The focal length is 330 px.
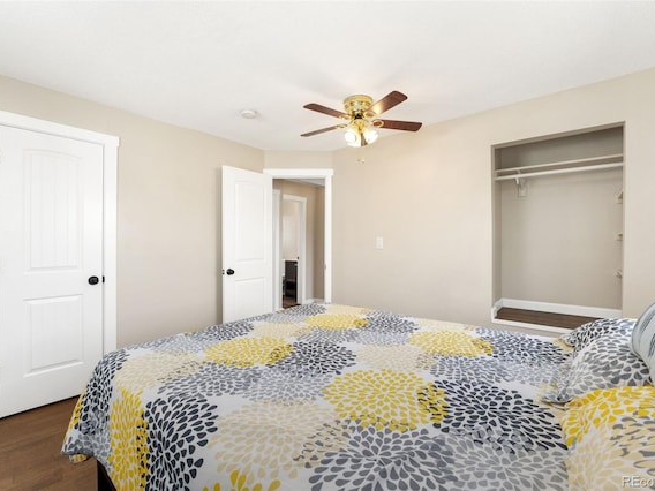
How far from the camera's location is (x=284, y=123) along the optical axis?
10.5 feet

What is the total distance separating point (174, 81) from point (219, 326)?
178 cm

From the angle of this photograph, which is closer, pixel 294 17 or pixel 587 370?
pixel 587 370

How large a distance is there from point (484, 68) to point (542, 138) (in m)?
0.96

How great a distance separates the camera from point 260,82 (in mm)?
2377

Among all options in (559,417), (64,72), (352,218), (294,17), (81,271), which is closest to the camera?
(559,417)

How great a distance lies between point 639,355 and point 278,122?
3.00 meters

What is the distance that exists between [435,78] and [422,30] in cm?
57

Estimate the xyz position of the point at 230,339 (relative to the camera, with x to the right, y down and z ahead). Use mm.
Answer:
(-525, 506, 1762)

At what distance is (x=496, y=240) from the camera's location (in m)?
3.27

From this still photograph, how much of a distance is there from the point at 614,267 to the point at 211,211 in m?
4.21

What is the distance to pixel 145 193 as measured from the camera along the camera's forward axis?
9.95 feet

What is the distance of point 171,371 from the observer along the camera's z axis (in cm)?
133

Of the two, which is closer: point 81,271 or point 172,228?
point 81,271

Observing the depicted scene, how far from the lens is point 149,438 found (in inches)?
41.6

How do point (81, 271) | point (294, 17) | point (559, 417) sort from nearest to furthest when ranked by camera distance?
point (559, 417) → point (294, 17) → point (81, 271)

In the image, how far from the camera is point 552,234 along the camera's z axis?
363 cm

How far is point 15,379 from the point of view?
2350mm

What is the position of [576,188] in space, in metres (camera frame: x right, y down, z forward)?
(2.63, -0.60, 3.46)

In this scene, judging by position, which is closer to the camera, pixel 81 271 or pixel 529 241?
pixel 81 271

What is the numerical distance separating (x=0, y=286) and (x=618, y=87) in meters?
4.59

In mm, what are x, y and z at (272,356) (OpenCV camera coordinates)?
(-252, 512, 1505)

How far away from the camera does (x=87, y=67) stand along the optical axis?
7.17 feet
